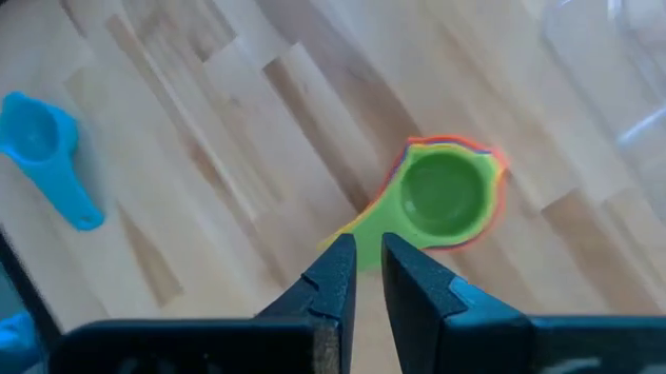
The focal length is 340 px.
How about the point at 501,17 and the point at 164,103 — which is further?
the point at 164,103

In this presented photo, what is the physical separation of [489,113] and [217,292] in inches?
11.84

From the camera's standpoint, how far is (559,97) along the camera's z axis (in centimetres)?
28.8

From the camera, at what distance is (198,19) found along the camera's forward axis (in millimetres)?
332

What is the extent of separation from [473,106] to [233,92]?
222 mm

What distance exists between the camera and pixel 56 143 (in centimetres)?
32.2

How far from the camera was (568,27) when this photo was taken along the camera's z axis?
0.288 meters

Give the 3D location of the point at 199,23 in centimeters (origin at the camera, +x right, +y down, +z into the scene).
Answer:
(-13.0, -15.9, 33.2)

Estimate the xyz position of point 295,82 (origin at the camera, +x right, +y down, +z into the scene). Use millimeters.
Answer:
(-35, -97, 319)

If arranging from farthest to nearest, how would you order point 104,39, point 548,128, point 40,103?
point 104,39 → point 40,103 → point 548,128

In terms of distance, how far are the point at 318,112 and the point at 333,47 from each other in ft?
0.200

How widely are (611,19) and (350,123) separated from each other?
238 millimetres

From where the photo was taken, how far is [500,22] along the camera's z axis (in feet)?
0.969

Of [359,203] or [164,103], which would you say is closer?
[359,203]

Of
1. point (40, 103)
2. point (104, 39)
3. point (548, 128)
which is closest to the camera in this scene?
point (548, 128)

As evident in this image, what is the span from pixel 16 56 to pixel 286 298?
1.515ft

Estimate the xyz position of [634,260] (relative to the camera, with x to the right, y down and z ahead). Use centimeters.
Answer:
(25.5, 6.2, 28.0)

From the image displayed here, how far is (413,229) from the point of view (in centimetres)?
24.0

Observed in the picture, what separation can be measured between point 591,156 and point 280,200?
0.903 feet

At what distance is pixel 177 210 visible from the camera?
33.4 centimetres

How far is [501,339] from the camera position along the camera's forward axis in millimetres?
43

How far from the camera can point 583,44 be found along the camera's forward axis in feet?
0.938

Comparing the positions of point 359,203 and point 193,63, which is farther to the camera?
point 193,63
